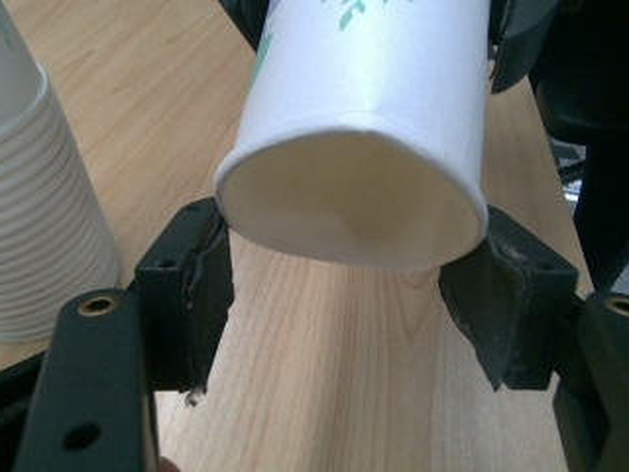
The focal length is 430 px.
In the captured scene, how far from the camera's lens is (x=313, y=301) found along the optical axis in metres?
0.21

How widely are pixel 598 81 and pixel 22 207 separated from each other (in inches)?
16.39

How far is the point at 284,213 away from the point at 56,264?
0.12 m

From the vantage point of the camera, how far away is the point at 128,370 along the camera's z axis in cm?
6.0

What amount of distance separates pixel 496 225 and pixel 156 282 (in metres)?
0.07

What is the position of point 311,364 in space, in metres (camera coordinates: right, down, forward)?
(-0.001, 0.057, 0.189)

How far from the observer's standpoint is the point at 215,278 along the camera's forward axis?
0.304 feet

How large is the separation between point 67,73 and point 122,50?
0.06 metres

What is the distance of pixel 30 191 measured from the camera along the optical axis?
0.471 feet

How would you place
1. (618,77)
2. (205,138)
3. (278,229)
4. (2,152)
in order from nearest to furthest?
(278,229) < (2,152) < (205,138) < (618,77)

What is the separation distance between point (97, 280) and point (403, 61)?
17.1 centimetres

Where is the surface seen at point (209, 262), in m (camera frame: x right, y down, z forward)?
(-0.022, 0.005, 0.088)

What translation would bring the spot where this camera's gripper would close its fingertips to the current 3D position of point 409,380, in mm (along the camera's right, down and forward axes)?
(33, 62, 77)

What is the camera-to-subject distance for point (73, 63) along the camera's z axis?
0.34 metres

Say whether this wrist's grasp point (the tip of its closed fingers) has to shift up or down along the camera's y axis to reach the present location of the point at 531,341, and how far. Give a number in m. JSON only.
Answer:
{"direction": "down", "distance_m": 0.018}

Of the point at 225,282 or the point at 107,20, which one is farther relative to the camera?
the point at 107,20

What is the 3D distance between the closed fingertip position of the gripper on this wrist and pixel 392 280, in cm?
12.0

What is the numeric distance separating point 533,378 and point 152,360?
0.243 feet

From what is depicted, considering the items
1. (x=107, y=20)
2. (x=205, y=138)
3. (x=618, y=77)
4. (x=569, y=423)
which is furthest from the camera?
(x=107, y=20)

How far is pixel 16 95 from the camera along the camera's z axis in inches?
5.12

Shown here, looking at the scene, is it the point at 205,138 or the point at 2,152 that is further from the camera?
the point at 205,138

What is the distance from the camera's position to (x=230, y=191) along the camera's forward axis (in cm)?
8.7

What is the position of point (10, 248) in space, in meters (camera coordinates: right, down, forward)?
(-0.107, 0.005, 0.148)

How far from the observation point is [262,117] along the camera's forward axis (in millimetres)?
77

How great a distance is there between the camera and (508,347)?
8.3 cm

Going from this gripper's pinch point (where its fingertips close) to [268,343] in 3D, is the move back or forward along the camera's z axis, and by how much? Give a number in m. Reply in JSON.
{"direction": "forward", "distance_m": 0.083}

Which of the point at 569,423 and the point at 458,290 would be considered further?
the point at 458,290
